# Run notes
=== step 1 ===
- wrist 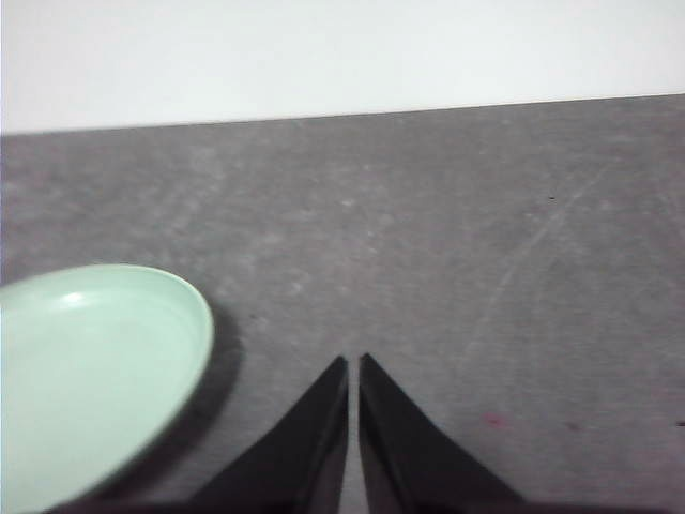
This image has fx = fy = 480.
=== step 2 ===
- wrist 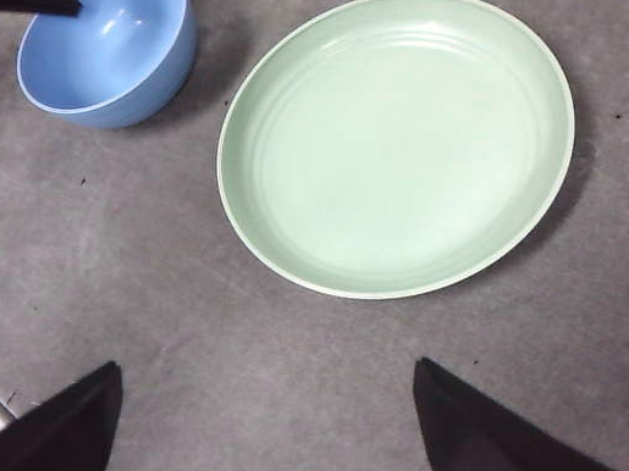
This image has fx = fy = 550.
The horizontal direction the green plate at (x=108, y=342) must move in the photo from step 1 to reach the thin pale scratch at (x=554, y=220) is right.
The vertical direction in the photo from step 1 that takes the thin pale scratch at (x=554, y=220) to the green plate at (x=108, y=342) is down.
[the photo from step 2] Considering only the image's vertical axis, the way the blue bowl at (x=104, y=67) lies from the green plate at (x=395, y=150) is up.
